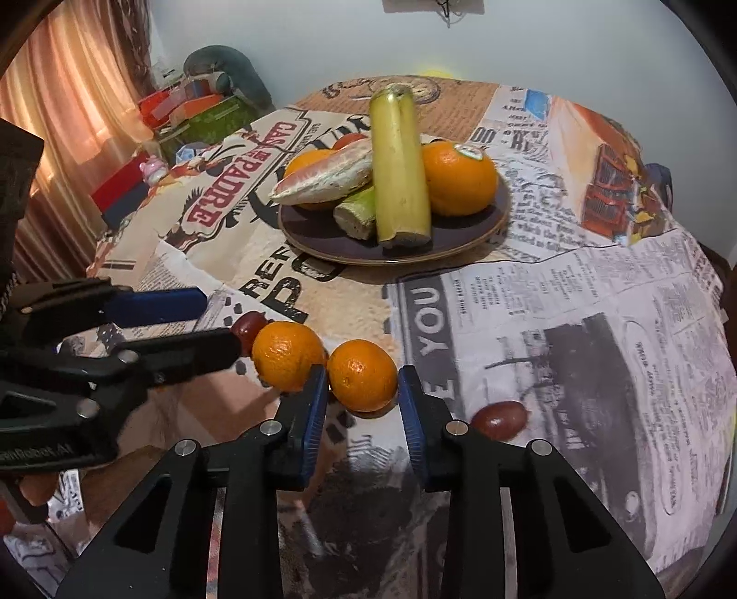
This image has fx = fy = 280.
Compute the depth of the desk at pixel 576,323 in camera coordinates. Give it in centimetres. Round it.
14 cm or so.
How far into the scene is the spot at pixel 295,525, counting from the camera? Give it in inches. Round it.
The spot at pixel 295,525 sits about 4 in away.
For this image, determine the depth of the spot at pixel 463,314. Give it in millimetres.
154 mm from the camera.
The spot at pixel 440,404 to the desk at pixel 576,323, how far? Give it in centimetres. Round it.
I get 12 cm.
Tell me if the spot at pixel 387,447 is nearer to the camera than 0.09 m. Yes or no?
No
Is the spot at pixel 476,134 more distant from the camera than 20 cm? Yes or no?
Yes
